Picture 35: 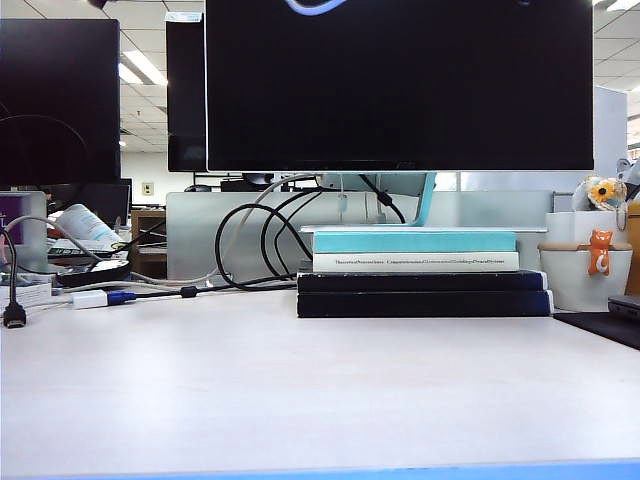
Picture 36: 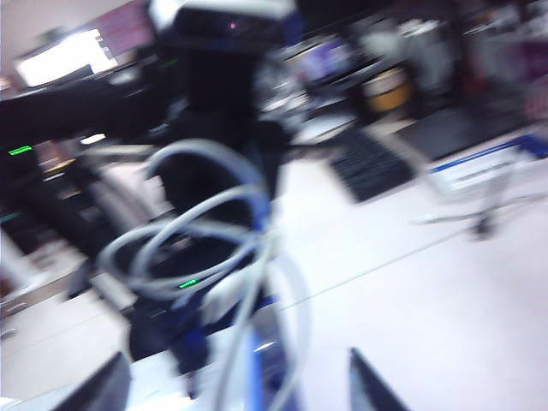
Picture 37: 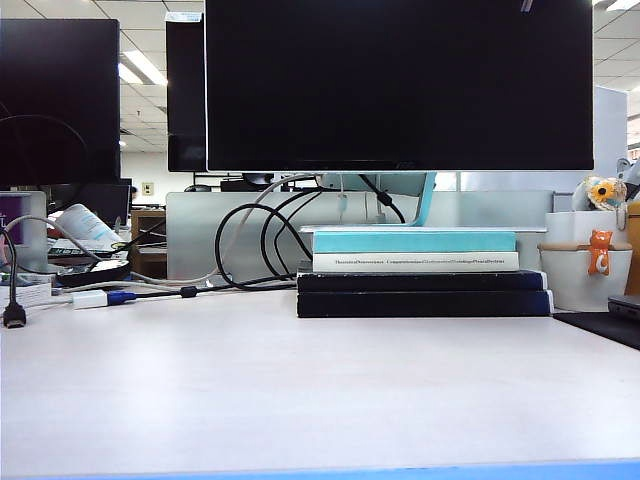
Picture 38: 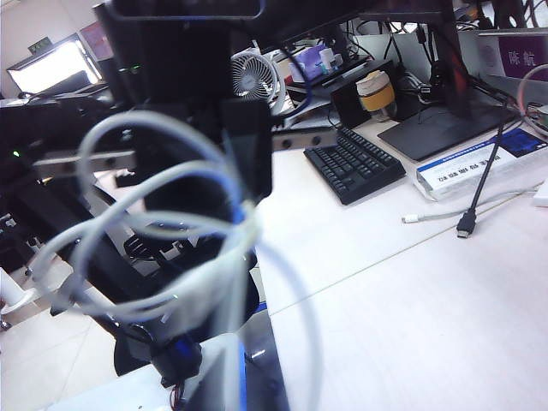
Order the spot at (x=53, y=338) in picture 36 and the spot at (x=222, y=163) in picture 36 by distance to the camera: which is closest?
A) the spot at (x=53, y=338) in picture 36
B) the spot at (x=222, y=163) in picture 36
B)
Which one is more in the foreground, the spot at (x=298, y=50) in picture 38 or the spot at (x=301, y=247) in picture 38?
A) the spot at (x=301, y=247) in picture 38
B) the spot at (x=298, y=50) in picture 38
A)
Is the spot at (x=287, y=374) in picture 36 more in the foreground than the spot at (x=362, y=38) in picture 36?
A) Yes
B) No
A)
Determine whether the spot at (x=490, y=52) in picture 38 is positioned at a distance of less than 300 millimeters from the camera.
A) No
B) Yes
A)
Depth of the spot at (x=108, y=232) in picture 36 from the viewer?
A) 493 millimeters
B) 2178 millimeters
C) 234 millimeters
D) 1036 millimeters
A)
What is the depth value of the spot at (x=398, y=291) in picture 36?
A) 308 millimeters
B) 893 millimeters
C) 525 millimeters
C)
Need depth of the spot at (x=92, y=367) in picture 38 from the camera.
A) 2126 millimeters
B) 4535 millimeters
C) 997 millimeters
A)
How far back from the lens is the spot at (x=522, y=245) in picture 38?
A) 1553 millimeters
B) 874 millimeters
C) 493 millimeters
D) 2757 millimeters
C)
